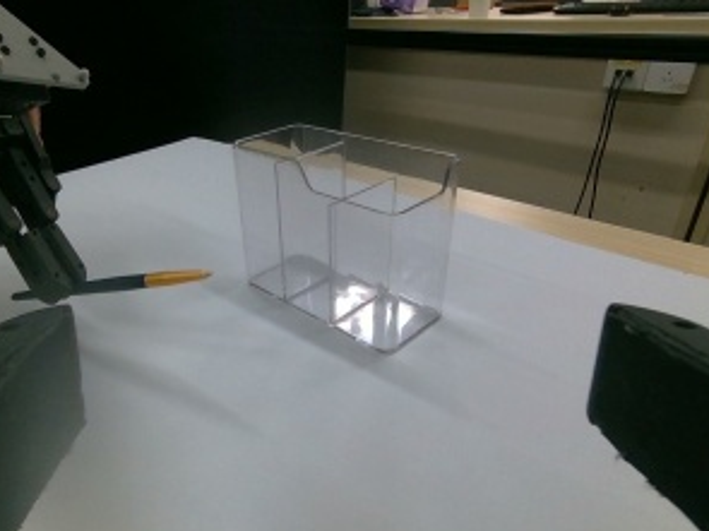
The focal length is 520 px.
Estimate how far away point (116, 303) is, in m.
0.355
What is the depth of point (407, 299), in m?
0.284
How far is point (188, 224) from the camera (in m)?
0.469
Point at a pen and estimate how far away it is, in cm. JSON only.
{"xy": [167, 277], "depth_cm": 26.5}
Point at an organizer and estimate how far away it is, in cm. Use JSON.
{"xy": [316, 210], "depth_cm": 28.6}
